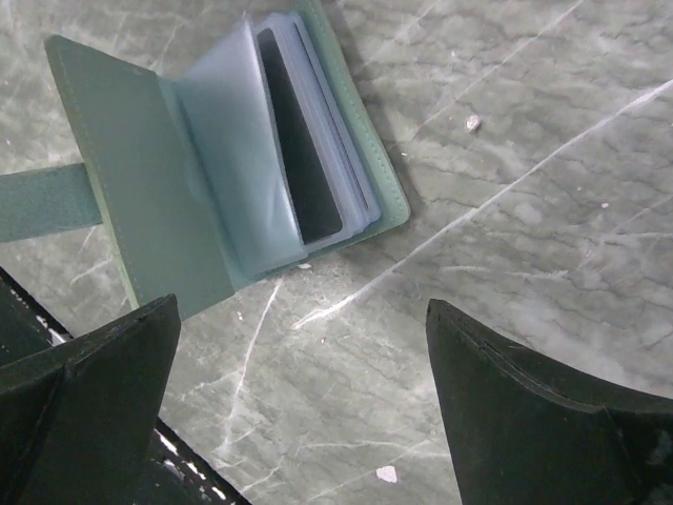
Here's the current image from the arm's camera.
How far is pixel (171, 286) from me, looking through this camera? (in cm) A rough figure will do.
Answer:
16 cm.
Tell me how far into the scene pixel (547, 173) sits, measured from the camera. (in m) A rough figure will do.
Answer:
0.17 m.
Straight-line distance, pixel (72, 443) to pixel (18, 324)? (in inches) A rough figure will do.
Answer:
11 in.
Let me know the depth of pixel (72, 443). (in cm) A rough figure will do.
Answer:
8 cm.
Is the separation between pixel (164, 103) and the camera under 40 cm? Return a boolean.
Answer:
True
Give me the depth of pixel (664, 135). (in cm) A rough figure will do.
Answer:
16 cm.
